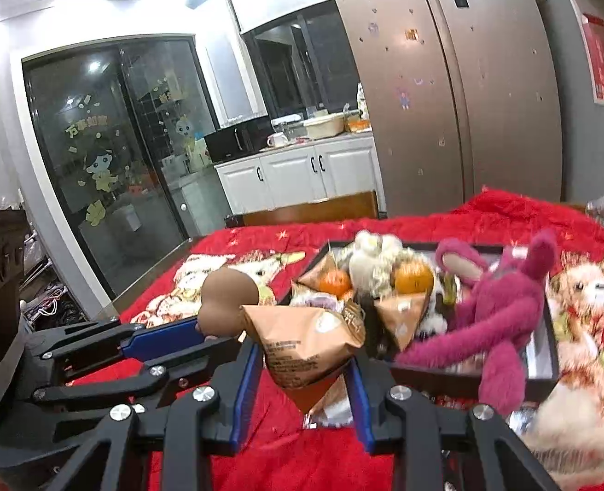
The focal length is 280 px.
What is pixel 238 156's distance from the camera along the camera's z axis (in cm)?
205.0

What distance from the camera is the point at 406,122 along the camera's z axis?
109.0cm

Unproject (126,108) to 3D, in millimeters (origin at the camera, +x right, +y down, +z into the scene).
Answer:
(-1224, -991, 1544)

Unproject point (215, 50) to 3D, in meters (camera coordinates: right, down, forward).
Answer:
(-0.757, -1.743, 1.995)

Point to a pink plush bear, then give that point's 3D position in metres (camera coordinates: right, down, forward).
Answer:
(495,308), at (0.172, 0.053, 0.204)

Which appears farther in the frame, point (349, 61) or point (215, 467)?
point (349, 61)

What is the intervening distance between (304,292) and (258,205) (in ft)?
6.368

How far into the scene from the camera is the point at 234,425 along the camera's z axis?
66mm

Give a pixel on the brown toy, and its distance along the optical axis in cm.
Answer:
(228,303), 14.9 cm

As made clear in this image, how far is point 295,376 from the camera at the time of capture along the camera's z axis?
94 mm

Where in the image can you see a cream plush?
(587,437)

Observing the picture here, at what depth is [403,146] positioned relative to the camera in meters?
1.155

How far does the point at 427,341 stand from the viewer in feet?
0.704

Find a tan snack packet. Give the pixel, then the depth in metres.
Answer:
[306, 345], 0.094 metres

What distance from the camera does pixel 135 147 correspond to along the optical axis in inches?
65.06

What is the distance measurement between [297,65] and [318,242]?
2.049m

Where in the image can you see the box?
(550, 340)

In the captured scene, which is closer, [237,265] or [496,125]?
[237,265]

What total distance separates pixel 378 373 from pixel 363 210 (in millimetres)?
621

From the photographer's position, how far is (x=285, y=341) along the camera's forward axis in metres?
0.096

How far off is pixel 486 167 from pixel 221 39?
89.50 inches
